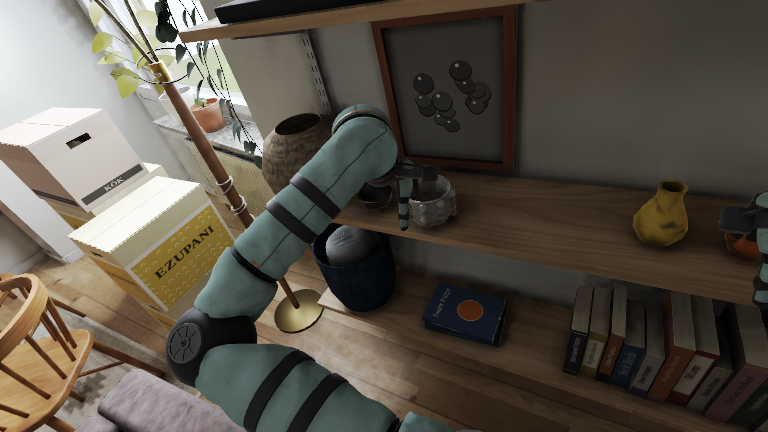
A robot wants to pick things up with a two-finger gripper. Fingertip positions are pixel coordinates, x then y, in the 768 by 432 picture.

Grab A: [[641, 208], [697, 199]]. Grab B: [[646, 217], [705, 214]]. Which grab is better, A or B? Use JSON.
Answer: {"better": "A", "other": "slips"}

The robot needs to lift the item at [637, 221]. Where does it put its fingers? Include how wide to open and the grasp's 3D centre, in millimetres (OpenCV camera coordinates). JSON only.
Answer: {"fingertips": [[638, 202], [696, 200]], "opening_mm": 81, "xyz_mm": [468, -24, 599]}

